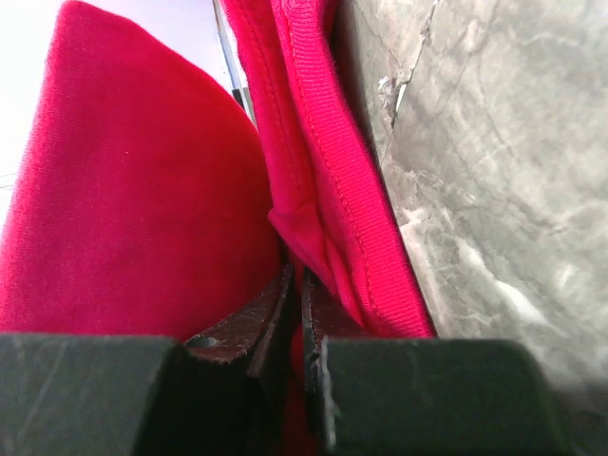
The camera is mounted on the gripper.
**Question:** Checking: how far is the spot at pixel (228, 262) from my camera right now? In centimetres, please. Tell me briefly.
**Answer:** Approximately 12.3 centimeters.

**Question:** Next: the spot at pixel (74, 413) or the spot at pixel (100, 144), which is closer to the camera? Tell me briefly.
**Answer:** The spot at pixel (74, 413) sits closer.

**Question:** What's the straight distance from the spot at pixel (381, 249) over to the spot at pixel (100, 144)? In centimetres, please. Tell me briefly.
**Answer:** Best guess: 8.1 centimeters.

**Question:** how far away is the spot at pixel (329, 279) from the camera in this shot
In centimetres, please. Tell me briefly.
**Answer:** It's 11.3 centimeters away.

**Question:** I'd like the distance from the camera to the spot at pixel (463, 321). In centimetres, please. Tell me briefly.
**Answer:** Its depth is about 6.7 centimeters.

**Question:** What's the distance to the spot at pixel (41, 150) from the camera position? In centimetres, please. Tell me briefly.
**Answer:** 9.2 centimeters or so.

**Question:** How far does the camera sit from the spot at pixel (381, 249)? In centimetres, please. Tell me briefly.
**Answer:** Its depth is about 8.9 centimeters.

